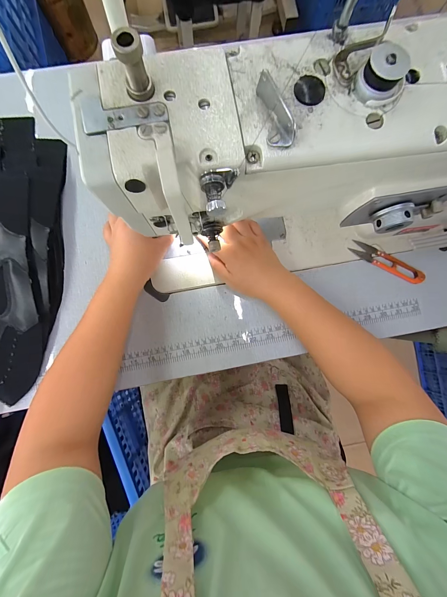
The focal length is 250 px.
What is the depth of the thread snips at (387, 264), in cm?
38.6
